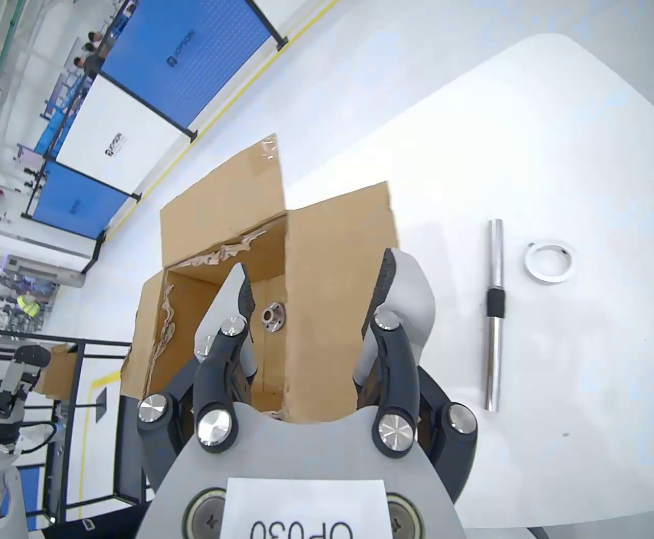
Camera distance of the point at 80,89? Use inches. I'd estimate 90.6 in.
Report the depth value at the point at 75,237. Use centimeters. 367.9 cm, roughly.
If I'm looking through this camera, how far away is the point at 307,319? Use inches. The point at 307,319 sits about 9.6 in away.
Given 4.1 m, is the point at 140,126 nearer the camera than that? Yes.
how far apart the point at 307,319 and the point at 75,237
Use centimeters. approx 503.2 cm
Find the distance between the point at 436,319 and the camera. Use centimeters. Close to 32.0 cm.
